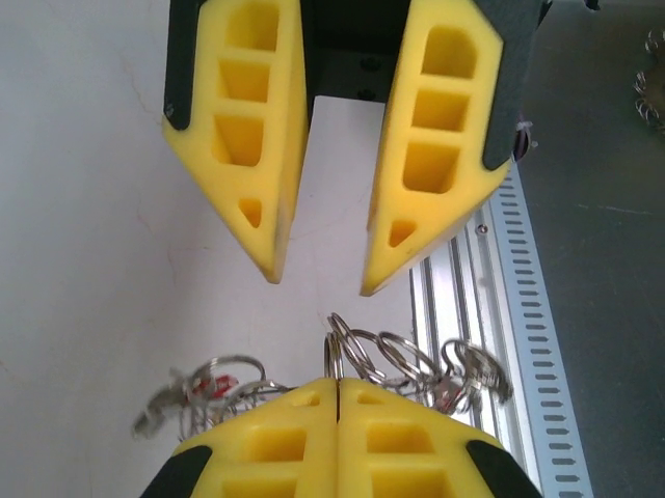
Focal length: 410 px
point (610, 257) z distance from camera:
41 cm
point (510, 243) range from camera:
41 cm
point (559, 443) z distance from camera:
33 cm
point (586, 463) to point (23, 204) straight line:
56 cm
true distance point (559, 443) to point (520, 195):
24 cm
